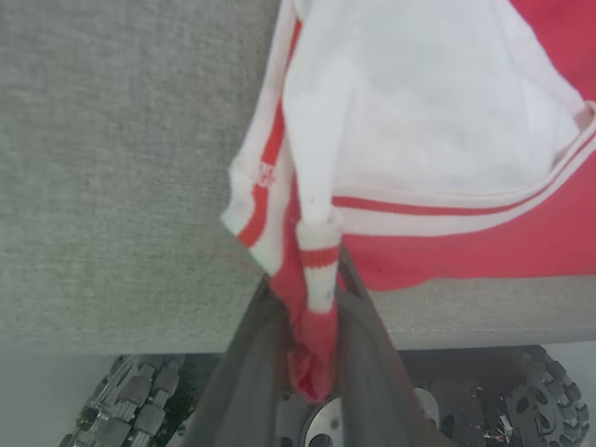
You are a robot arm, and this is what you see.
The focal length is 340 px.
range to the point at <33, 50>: 4 in
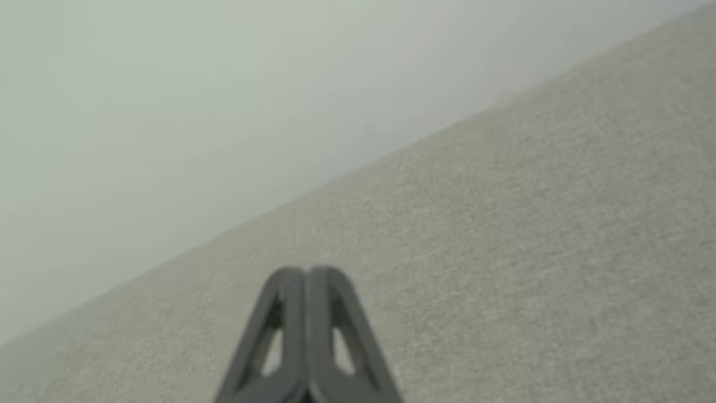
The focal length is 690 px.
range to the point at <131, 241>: 31 in
